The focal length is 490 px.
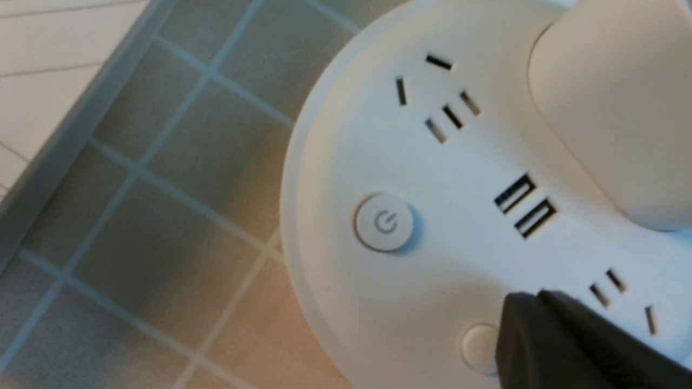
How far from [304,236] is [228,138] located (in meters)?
0.048

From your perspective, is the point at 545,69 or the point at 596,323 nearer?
the point at 596,323

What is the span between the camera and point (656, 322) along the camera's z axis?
0.431 ft

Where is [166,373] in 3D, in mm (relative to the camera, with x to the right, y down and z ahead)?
(-54, 52, 147)

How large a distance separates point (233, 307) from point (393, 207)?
61 millimetres

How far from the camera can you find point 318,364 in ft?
0.499

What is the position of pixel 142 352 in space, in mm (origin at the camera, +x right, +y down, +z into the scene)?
(-61, 46, 147)

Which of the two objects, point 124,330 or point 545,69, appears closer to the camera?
point 545,69

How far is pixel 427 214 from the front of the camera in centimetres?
12.9

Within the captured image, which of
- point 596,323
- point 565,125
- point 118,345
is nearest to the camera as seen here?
point 596,323

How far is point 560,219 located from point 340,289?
6.2 cm

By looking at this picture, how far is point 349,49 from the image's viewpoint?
138 millimetres

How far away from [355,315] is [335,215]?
0.026 meters

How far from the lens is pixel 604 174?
12.5 centimetres

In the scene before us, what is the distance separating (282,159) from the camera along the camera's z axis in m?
0.157

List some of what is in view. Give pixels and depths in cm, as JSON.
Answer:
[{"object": "power-symbol button", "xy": [385, 222], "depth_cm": 12.6}, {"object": "plain round button", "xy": [478, 346], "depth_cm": 12.6}]

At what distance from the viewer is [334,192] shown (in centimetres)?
12.8

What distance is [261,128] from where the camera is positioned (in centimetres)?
15.7
